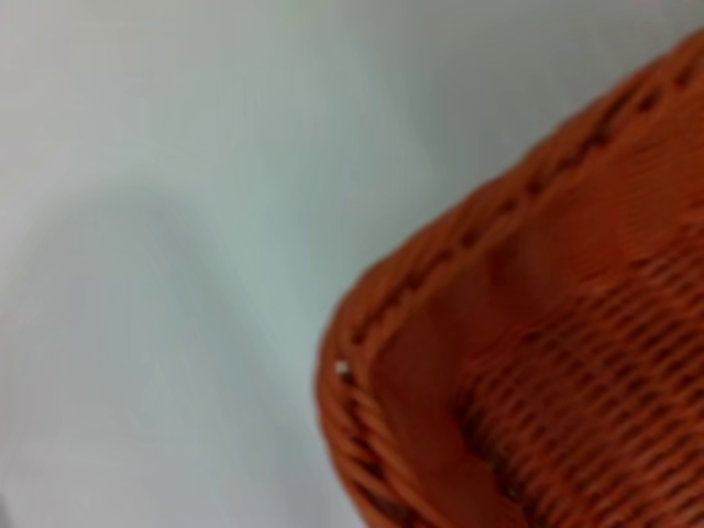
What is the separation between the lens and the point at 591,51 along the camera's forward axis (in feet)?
0.803

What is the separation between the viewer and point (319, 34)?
0.262 meters

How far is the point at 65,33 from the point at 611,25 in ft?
0.730

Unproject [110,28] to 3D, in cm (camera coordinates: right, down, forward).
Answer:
(-10.5, -10.0, 28.4)

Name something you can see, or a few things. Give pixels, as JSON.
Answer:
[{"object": "orange basket", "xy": [551, 363]}]

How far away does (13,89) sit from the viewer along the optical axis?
292 mm

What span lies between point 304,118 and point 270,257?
0.056 meters

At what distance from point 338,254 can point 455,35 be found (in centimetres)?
9.5

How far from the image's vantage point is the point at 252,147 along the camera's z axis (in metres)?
0.262

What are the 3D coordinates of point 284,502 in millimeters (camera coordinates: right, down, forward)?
(-29, 92, 261)

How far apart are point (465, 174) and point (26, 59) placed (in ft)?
0.649

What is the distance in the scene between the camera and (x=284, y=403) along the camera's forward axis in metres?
0.261

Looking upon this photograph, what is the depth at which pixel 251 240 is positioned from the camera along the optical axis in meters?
0.258

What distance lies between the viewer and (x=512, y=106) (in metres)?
0.246

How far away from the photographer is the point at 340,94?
25.7 centimetres
